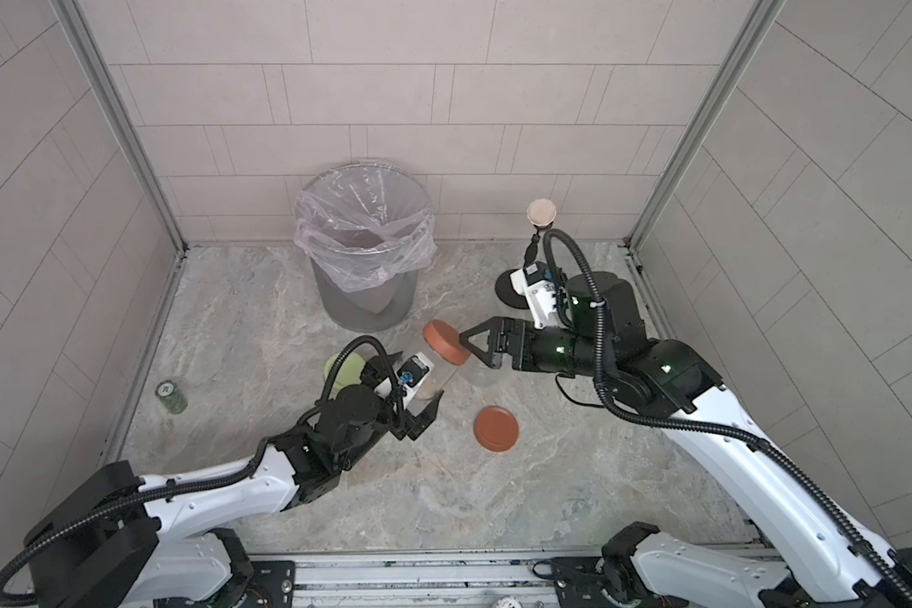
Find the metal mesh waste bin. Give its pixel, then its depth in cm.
(339, 304), 107.3 cm
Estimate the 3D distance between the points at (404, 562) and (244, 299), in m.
0.643
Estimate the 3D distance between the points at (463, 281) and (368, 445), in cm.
58.7
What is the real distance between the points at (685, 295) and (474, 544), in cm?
71.4
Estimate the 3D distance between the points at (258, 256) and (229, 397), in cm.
38.5
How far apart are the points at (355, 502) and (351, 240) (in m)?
0.552
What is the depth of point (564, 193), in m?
1.163
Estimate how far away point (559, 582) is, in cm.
74.1
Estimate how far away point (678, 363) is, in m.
0.489
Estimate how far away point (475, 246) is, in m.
1.227
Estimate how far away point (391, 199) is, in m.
0.993
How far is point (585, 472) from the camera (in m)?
0.863
